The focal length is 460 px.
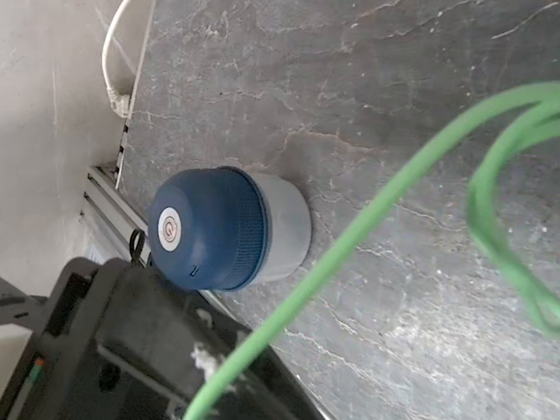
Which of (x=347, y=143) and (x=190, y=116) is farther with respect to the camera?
(x=190, y=116)

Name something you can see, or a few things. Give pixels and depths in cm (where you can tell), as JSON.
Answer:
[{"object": "green cable", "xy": [340, 250]}, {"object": "navy blue grinder", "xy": [211, 225], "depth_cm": 31.5}]

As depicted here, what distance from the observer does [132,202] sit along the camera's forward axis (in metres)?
0.58

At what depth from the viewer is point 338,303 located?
0.37 meters

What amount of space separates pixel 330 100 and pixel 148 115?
275 mm

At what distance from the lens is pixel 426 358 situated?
32.5 centimetres

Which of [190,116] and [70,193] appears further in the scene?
[70,193]

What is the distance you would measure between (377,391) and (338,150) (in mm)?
165

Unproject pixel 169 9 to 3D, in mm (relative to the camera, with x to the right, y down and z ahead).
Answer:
(-134, -222, 524)

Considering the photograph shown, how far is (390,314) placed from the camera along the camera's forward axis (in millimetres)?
340

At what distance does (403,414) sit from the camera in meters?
0.34

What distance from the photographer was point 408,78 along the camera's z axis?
330mm

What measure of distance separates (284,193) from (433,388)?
0.16 m

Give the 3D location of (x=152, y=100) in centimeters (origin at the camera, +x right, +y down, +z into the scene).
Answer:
(-16.1, -12.7, 54.7)

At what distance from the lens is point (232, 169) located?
35.3 cm

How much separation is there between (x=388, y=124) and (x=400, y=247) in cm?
8.0

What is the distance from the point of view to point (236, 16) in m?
0.44

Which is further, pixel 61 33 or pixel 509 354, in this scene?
pixel 61 33
